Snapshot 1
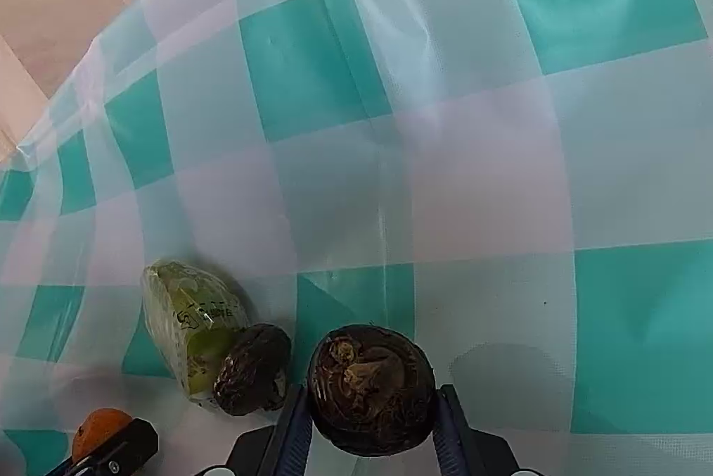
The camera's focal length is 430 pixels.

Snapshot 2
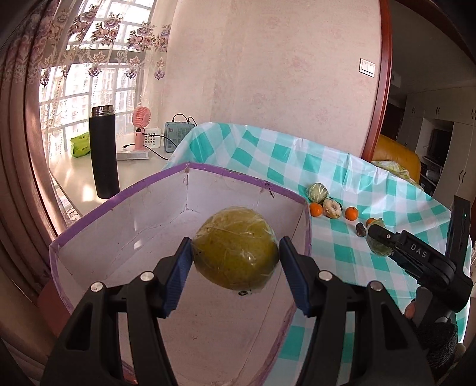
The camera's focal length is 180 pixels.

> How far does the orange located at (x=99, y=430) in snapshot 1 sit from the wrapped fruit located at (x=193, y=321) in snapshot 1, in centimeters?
Estimated: 7.6 cm.
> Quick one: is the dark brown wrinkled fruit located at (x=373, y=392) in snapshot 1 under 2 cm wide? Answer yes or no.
no
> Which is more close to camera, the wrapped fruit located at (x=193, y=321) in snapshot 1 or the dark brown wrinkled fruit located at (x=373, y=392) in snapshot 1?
The dark brown wrinkled fruit, it seems.
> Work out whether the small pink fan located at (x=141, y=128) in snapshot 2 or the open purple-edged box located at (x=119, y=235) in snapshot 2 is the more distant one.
I think the small pink fan.
